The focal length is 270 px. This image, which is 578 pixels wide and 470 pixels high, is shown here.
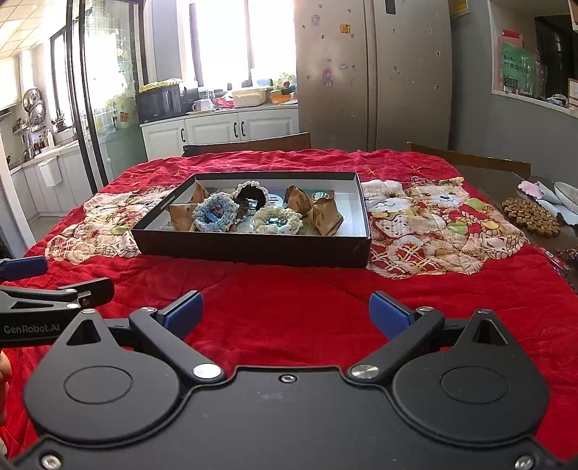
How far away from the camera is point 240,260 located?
32.4cm

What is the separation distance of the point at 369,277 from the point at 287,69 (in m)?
2.10

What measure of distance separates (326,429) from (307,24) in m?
1.57

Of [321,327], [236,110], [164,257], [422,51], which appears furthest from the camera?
[236,110]

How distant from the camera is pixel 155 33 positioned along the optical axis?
1791 mm

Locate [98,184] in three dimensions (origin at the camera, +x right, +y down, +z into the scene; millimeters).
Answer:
(-1444, -330, 1672)

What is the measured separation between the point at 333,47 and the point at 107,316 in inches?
58.57

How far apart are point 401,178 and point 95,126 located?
2026mm

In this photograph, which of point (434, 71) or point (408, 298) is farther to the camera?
point (434, 71)

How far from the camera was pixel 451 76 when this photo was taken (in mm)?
1143

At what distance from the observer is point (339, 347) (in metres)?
0.21

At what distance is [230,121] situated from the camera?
182.4cm

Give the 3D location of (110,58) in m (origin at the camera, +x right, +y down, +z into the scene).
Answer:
(-1.442, -1.379, 1.498)

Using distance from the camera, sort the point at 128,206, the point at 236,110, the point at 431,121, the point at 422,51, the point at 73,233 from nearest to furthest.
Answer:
the point at 73,233, the point at 128,206, the point at 422,51, the point at 431,121, the point at 236,110

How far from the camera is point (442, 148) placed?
1355mm

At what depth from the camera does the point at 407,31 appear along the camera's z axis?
3.487ft

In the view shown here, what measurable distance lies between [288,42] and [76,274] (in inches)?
87.44

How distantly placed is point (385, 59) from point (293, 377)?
1552 mm

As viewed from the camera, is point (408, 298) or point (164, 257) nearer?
point (408, 298)

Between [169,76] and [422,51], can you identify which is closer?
[422,51]

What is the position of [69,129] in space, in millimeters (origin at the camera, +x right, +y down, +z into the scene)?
(-2715, -1223, 2360)

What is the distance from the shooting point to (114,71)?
5.222 ft

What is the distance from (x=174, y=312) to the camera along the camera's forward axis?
92mm
